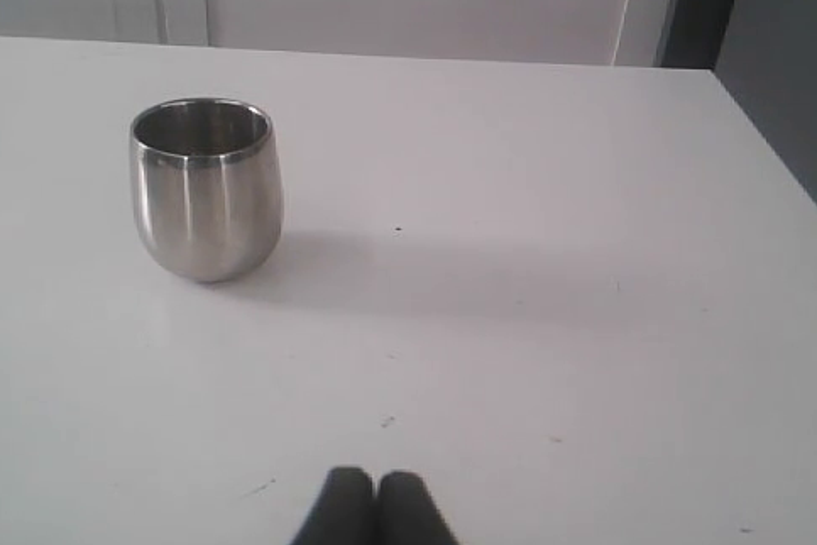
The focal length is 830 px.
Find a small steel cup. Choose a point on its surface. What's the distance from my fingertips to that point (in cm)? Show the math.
Where the fingertips would meet: pixel (371, 532), depth ≈ 12.0 cm
Small steel cup: pixel (205, 165), depth ≈ 38.5 cm
Forward = object depth - fingertip depth = 38.5 - 12.0 = 26.5 cm
Right of the fingertips ≈ -7.8 cm
Down from the fingertips ≈ -9.9 cm
Distance = √(forward² + right² + down²) = √(26.5² + (-7.8)² + (-9.9)²) = 29.3 cm
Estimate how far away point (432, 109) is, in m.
0.63
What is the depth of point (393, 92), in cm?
64.8
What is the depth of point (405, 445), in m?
0.35
